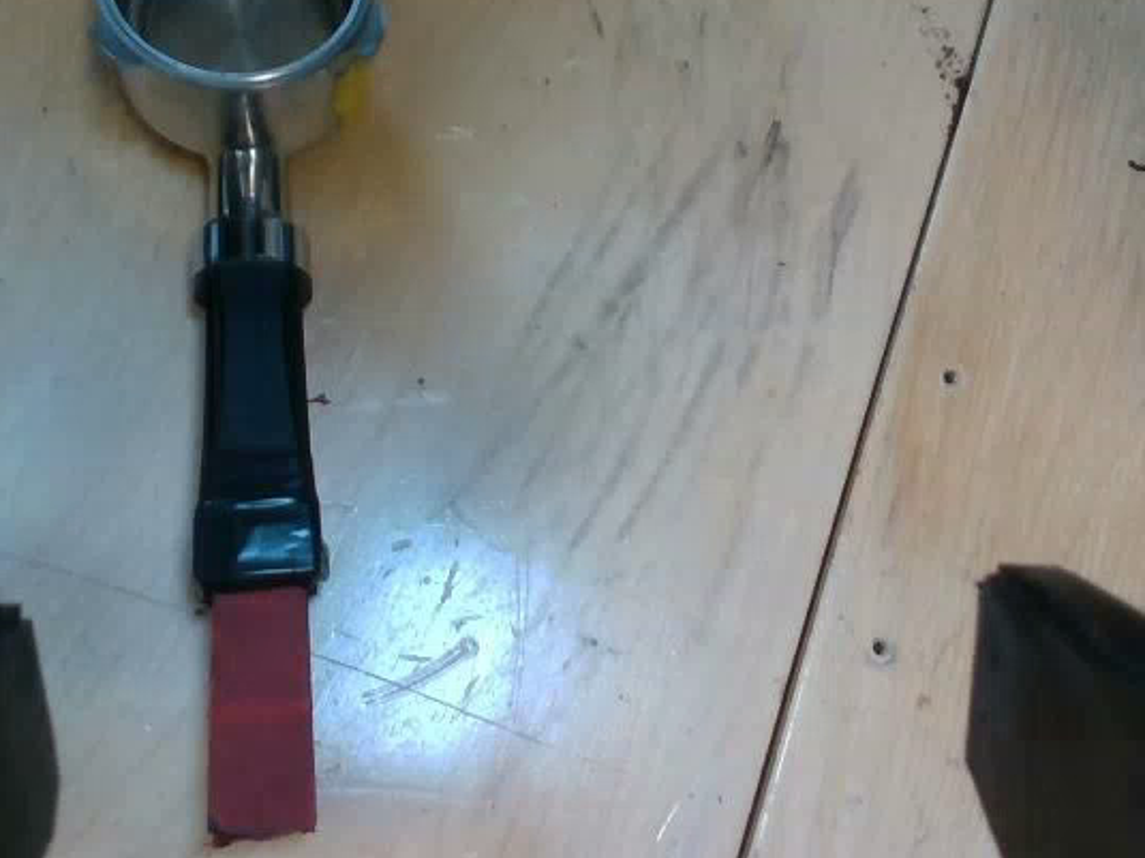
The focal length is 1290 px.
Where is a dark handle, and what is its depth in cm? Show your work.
Location: (257, 518)
Endpoints: (260, 259), (260, 587)
Span in the image = 587 - 259 = 328 px
Real span ≈ 7.1 cm
Distance = focal length × real span / span in the image = 1290 × 7.1 / 328 = 27.9 cm
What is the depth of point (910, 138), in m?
0.34
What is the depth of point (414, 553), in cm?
29.2
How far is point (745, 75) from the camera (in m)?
0.34
